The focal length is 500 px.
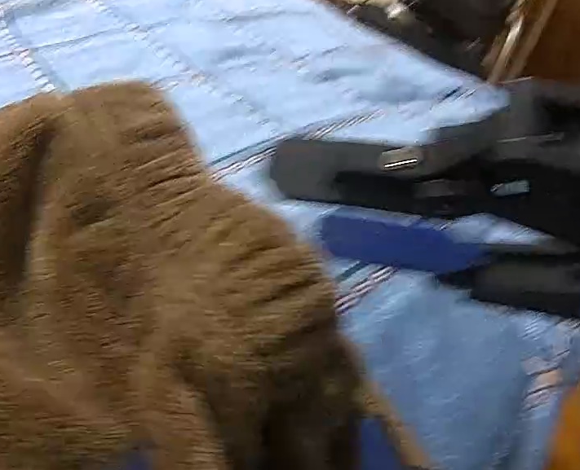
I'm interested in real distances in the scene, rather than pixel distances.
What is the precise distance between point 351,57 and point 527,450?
48.2 cm

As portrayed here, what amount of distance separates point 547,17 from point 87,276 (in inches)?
86.94

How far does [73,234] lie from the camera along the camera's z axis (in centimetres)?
13.3

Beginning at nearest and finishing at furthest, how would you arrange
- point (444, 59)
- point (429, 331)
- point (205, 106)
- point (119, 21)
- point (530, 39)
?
point (429, 331) < point (205, 106) < point (119, 21) < point (444, 59) < point (530, 39)

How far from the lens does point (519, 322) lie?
0.982 ft

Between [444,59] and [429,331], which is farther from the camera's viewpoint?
[444,59]

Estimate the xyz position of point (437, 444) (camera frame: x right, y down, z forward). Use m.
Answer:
(0.071, 0.096, 0.214)

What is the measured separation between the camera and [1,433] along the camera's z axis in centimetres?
9.7

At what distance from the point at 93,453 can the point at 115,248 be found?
5.5 centimetres

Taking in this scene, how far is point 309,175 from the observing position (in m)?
0.130

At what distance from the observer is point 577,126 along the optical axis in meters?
0.089

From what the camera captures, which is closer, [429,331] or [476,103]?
[429,331]

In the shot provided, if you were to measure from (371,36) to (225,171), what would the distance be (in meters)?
0.447

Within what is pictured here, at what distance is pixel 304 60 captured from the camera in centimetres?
53.0

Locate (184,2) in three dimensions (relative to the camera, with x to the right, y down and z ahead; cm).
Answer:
(-12.8, -29.8, 58.1)

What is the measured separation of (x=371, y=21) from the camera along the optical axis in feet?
4.709

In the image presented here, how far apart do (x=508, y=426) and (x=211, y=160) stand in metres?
0.250

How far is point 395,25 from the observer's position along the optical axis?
1.405m

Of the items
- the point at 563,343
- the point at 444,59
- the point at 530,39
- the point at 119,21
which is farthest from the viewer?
the point at 530,39

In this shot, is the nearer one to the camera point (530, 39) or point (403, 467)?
point (403, 467)

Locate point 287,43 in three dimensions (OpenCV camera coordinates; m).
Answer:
(-0.001, -0.225, 0.560)

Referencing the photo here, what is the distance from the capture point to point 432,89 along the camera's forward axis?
1.868 feet

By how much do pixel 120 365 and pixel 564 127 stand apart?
0.379 feet
